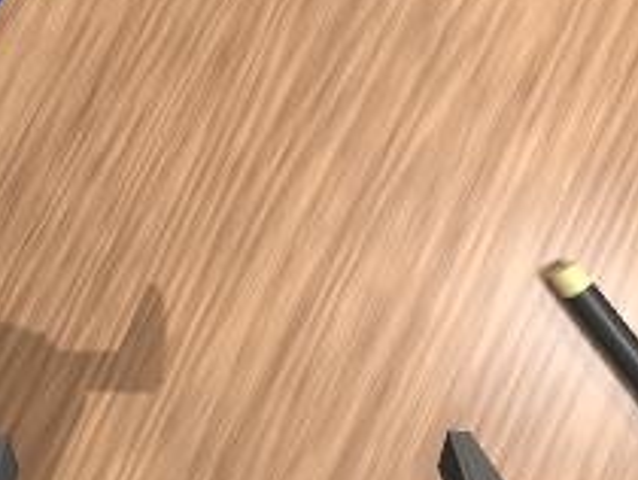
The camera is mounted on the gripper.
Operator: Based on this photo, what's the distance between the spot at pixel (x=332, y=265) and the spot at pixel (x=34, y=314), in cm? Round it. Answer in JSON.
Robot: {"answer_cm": 17}
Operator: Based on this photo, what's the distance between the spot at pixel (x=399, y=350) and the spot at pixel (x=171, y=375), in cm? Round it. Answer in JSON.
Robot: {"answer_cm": 12}
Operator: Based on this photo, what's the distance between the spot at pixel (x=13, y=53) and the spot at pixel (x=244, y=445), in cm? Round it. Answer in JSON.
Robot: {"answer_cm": 26}
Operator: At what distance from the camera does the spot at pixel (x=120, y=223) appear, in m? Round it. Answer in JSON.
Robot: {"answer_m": 0.35}
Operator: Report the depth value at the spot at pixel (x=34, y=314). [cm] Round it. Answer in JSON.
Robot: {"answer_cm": 35}
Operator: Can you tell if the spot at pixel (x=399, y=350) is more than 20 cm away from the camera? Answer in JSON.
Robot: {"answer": true}
